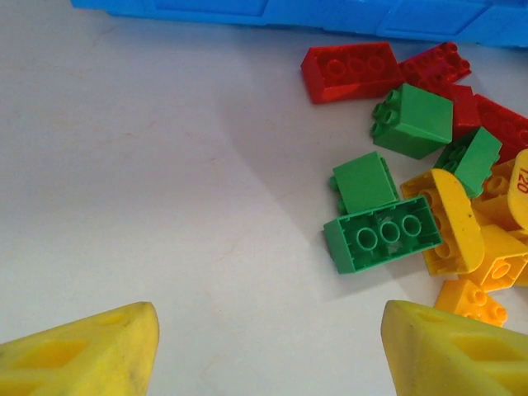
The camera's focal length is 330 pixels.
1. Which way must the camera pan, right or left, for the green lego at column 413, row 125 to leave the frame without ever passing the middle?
left
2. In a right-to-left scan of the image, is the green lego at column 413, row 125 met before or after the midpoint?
before
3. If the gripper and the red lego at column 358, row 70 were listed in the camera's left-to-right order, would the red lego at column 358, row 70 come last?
yes
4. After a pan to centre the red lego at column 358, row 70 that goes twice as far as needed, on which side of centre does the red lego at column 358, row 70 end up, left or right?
left
